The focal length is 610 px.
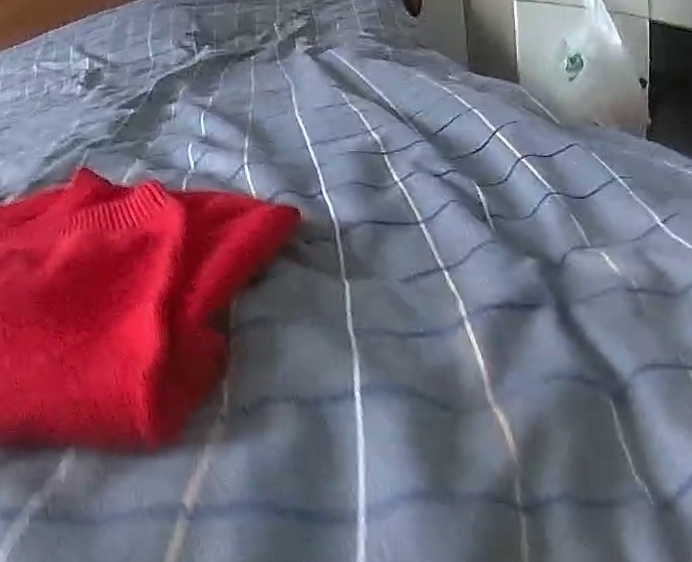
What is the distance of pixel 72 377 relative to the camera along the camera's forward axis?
0.641 feet

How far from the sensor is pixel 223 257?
0.905ft

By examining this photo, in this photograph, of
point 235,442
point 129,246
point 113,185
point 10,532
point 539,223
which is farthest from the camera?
point 113,185

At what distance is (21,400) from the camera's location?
18.6cm

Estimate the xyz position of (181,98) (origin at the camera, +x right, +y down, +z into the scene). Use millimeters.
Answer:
(-198, -246, 764)

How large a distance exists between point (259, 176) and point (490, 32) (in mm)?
1541

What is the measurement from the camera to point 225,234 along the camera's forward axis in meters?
0.301

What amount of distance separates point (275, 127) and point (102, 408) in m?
0.404

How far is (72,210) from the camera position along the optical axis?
1.225 ft

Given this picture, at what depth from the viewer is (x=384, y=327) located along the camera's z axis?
25.0 centimetres

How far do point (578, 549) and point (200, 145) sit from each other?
44.2 centimetres

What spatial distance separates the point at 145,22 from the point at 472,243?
1295 mm

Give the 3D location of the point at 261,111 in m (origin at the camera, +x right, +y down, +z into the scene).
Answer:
(-0.079, -0.179, 0.626)

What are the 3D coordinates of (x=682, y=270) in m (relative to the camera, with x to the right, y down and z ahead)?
(0.164, -0.016, 0.267)

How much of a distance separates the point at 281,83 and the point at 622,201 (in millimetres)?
574

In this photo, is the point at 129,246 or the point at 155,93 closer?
the point at 129,246

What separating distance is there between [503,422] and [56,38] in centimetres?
155.4

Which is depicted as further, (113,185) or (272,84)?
(272,84)

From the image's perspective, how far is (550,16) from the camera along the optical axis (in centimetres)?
144.0

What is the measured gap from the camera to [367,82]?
2.253ft

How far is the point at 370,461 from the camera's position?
176 millimetres

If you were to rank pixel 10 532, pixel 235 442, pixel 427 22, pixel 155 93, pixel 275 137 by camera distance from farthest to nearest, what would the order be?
pixel 427 22
pixel 155 93
pixel 275 137
pixel 235 442
pixel 10 532

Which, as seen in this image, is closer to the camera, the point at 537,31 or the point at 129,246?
the point at 129,246
